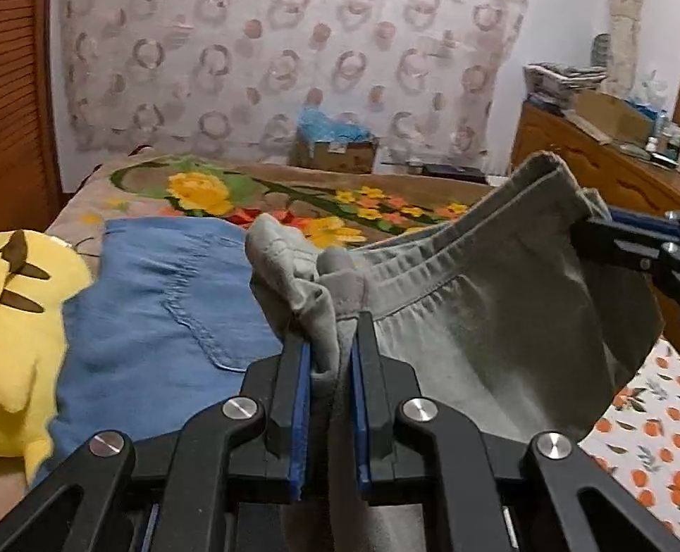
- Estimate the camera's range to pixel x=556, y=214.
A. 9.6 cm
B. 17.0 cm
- B.
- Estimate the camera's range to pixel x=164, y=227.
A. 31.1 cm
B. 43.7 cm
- A.
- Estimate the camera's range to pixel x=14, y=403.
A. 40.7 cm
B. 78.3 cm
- A.
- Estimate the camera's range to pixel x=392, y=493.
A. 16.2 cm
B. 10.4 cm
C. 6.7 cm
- C.
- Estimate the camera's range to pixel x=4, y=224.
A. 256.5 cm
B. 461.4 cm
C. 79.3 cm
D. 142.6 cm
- C.
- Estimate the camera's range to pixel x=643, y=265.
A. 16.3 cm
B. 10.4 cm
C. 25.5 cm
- A.
